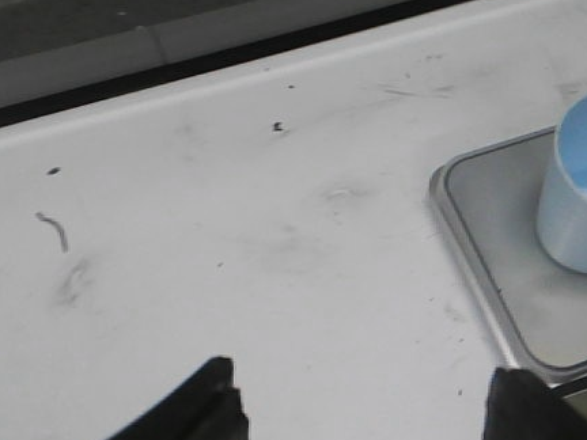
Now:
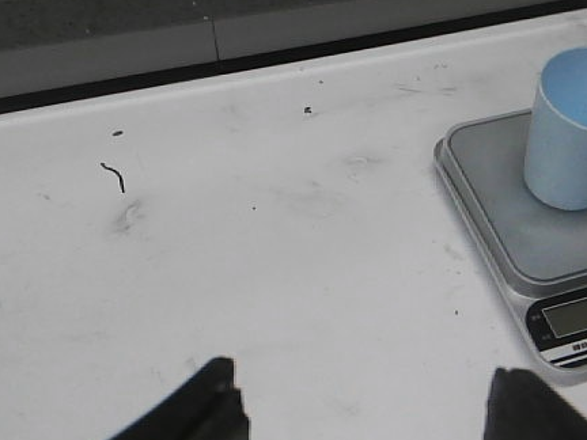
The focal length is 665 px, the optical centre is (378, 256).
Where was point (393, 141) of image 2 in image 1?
[380, 165]
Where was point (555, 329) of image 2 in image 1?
hidden
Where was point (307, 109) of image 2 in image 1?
[277, 125]
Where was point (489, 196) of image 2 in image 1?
[495, 255]
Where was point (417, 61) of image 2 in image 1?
[407, 51]
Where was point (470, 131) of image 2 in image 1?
[472, 163]
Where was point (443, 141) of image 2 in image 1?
[440, 176]
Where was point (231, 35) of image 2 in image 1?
[178, 38]
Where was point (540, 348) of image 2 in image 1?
out of view
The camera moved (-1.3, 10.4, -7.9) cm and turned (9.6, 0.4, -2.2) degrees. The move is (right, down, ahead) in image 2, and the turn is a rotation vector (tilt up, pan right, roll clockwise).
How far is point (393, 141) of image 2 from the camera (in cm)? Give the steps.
Same point in image 1: (380, 165)
Lens distortion: small
Corrected for the turn = (380, 165) rotated by (-9.6, -0.4, 2.2) degrees = (377, 277)
Disparity in y = 277 − 141 = 136 px
Pixels from centre = 277 − 256 = 21 px
Depth = (focal length × move down − pixels from centre × move ahead) / disparity = (665 × 10.4 − 21 × (-7.9)) / 136 = (6916 − (-165.9)) / 136 = 7081.9 / 136 = 52.1 cm
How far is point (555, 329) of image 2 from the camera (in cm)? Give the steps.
Same point in image 1: hidden, so can't triangulate
Depth by eye ≈ 40.7 cm
